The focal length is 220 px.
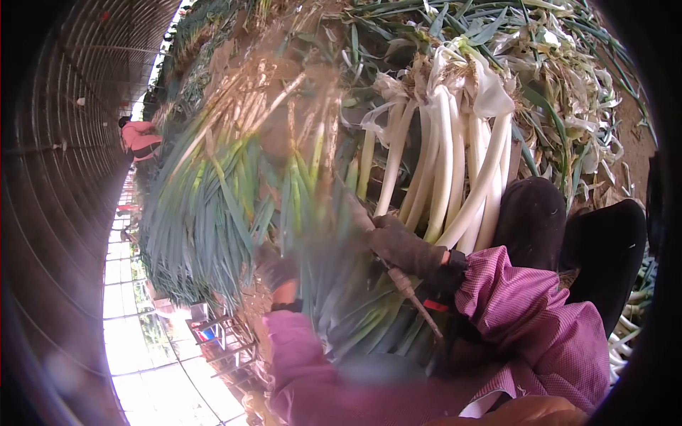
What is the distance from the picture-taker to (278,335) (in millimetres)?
375

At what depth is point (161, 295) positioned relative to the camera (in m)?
1.82

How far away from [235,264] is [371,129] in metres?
0.65

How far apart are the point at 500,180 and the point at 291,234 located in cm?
48.8

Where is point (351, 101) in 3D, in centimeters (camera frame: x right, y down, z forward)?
(5.5, -29.7, 55.8)

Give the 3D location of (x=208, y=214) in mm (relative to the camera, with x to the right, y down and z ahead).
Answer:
(-434, 24, 678)

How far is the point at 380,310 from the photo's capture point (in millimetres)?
347

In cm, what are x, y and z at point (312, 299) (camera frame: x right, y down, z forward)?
(-5.1, 24.1, 53.4)

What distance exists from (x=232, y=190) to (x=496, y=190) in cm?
71.4

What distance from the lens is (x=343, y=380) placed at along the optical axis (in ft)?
1.00

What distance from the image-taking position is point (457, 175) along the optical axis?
29.6 cm

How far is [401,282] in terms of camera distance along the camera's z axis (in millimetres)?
279

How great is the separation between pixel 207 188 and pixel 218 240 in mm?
182

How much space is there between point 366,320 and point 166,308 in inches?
109.78

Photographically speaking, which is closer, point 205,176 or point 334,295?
point 334,295

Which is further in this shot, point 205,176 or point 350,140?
point 205,176

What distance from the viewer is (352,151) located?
50.3 centimetres

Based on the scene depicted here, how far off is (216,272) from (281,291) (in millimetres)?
443

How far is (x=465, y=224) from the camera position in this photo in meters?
0.28

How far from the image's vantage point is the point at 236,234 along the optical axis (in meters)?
0.70
